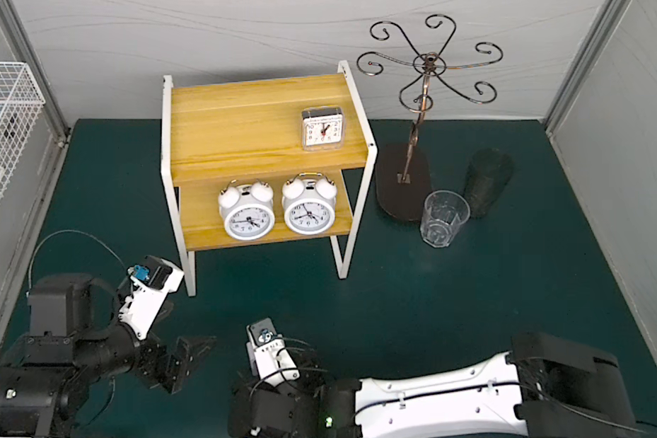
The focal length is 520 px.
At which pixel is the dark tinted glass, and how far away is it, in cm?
(489, 171), 98.5 cm
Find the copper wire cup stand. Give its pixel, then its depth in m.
(403, 169), 1.092 m
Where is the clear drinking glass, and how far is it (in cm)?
(443, 211), 103.7 cm
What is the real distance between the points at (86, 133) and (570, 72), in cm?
112.4
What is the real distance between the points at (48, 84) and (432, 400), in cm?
102.7
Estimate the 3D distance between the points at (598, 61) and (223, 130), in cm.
85.5
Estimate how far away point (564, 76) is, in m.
1.171
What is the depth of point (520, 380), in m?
0.458
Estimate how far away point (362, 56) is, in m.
0.884
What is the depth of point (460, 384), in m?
0.493
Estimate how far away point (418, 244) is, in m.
1.040
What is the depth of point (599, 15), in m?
1.052
